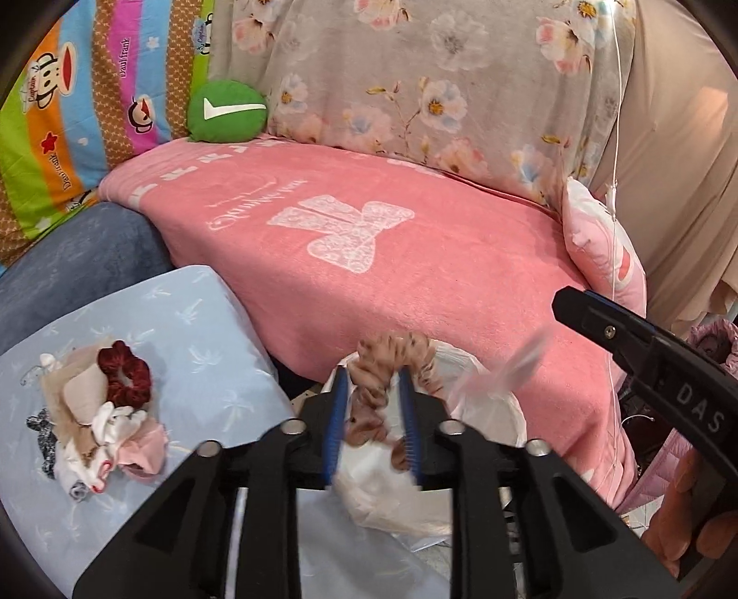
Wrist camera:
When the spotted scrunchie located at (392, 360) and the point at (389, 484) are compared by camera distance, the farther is the point at (389, 484).
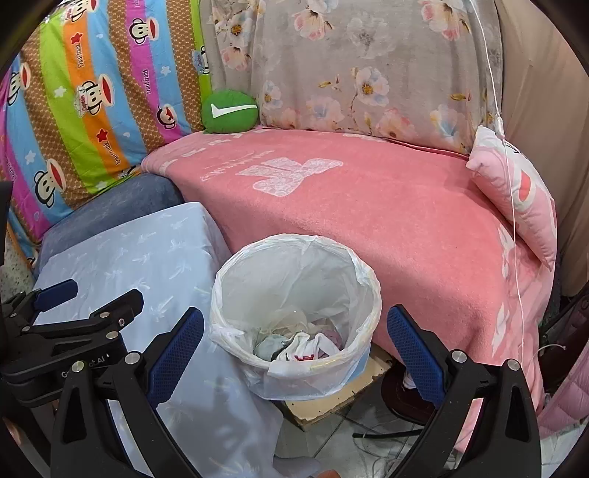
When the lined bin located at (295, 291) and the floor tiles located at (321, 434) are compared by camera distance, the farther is the floor tiles.
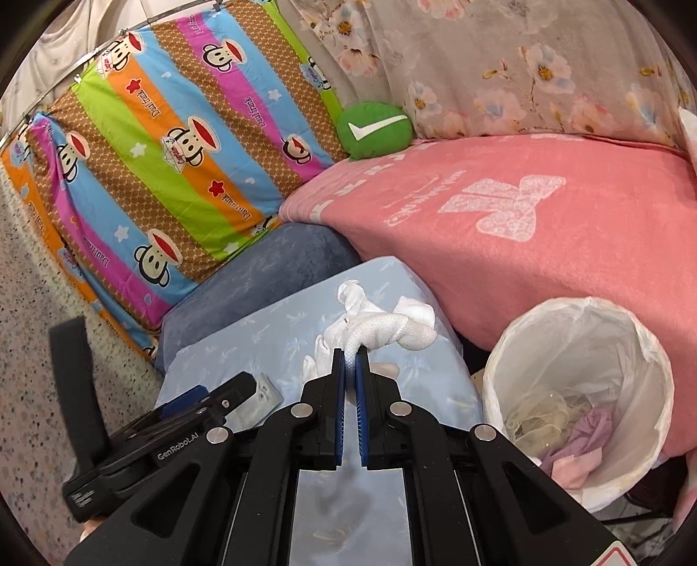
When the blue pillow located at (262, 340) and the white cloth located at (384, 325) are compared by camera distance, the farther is the blue pillow.
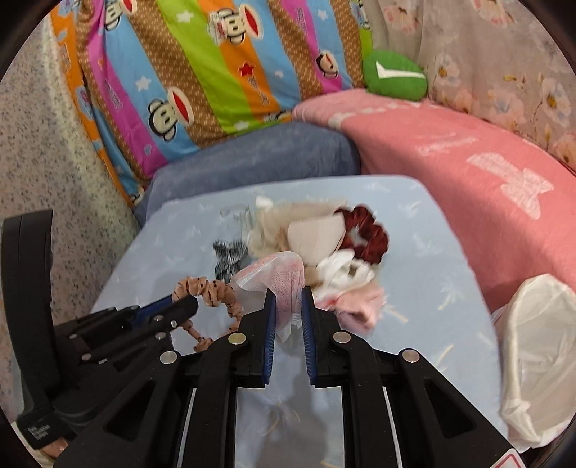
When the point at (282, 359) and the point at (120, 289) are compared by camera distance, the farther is the point at (120, 289).
